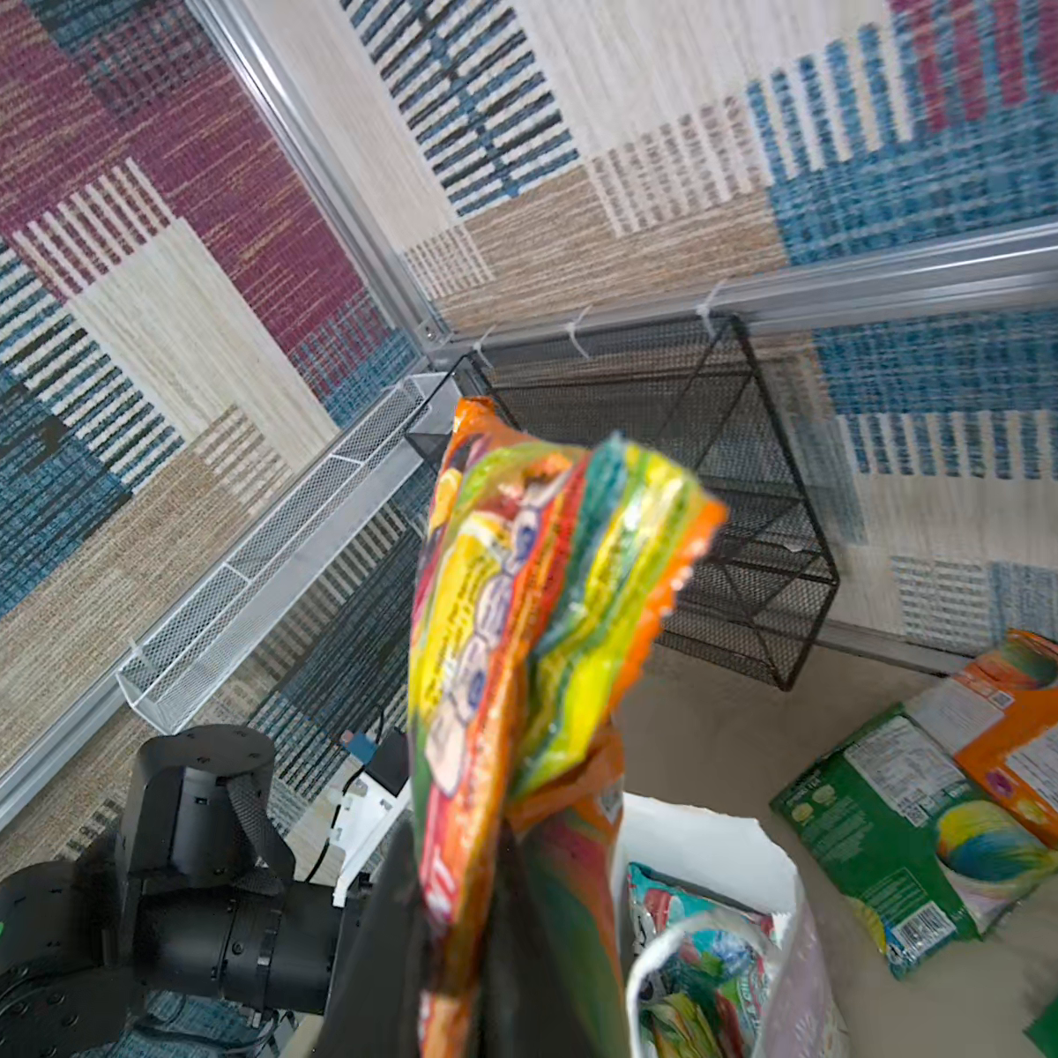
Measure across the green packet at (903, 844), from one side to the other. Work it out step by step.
True size ≈ 12.5 cm
Edge pixels: (842, 893), (977, 786)
Size in the image = √((977 − 842)² + (893 − 786)²) = 172 px
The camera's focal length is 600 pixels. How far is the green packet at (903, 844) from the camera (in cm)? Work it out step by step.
Distance = focal length × true size ÷ size in the image = 600 × 12.5 ÷ 172 = 43.6 cm
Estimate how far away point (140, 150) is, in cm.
56.4
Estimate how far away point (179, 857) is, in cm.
29.6
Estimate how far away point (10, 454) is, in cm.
53.0
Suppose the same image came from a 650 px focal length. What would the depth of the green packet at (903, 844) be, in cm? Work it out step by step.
Distance = focal length × true size ÷ size in the image = 650 × 12.5 ÷ 172 = 47.2 cm
